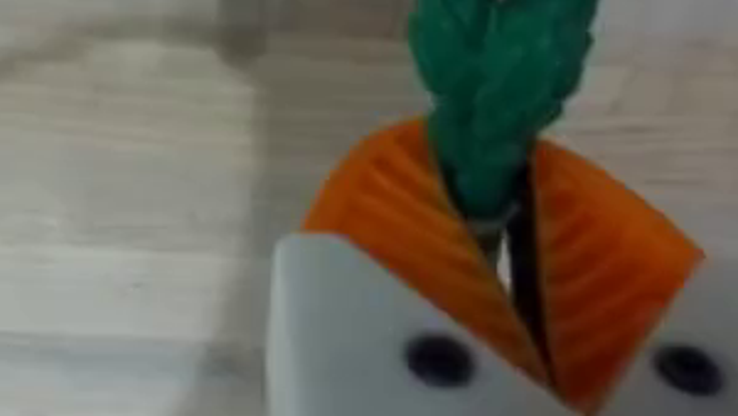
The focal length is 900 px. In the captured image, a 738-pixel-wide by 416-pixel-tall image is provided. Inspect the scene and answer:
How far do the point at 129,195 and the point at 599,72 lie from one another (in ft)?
0.505

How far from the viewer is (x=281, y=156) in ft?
0.944

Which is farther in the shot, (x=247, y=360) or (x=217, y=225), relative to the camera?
(x=247, y=360)

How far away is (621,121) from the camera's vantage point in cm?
30.1

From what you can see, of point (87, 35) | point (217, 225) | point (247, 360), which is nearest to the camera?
point (87, 35)

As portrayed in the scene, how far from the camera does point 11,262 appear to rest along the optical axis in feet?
0.953

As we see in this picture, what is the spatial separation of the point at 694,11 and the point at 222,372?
198mm

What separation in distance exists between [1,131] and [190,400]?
0.410ft

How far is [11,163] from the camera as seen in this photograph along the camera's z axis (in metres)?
0.272

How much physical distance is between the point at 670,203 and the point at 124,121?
0.184 m

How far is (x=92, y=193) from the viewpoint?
283 millimetres

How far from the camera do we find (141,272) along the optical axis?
0.988ft

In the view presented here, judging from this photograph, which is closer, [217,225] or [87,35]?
[87,35]

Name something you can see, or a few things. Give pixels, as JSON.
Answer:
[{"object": "vegetable", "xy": [503, 70]}]

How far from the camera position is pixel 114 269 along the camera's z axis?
0.980 feet

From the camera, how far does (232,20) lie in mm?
262

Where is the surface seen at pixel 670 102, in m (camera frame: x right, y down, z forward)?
(0.095, -0.034, 0.300)

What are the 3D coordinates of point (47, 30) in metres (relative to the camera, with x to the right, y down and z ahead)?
(-0.095, -0.052, 0.254)
